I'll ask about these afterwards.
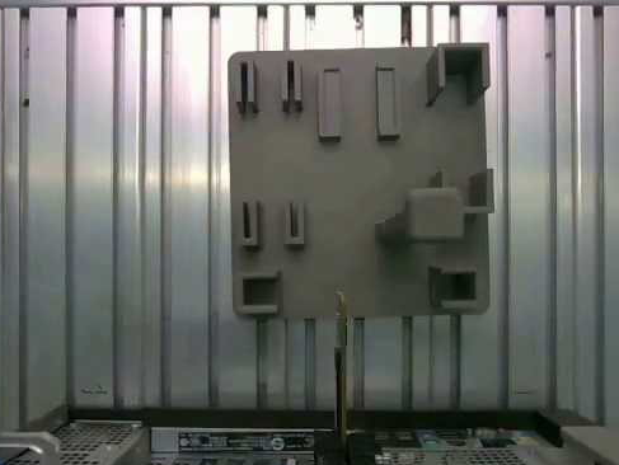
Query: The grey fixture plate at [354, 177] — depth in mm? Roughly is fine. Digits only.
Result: 410
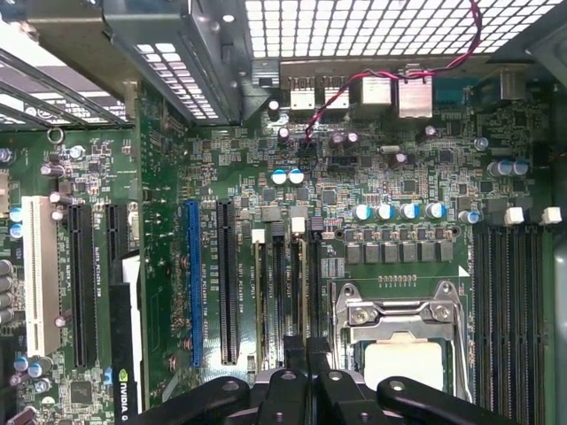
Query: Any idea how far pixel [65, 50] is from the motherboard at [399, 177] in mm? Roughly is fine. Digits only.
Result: 164
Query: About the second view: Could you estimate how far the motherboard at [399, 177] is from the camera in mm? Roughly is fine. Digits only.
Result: 199
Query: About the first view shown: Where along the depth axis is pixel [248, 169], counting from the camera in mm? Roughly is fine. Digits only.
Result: 412
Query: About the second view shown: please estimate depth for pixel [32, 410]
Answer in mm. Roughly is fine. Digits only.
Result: 198
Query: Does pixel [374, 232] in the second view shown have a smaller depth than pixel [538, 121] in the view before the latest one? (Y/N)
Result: Y
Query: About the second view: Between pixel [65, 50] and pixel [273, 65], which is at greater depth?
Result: pixel [273, 65]
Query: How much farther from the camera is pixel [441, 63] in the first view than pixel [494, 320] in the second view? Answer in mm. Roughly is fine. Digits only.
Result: 177
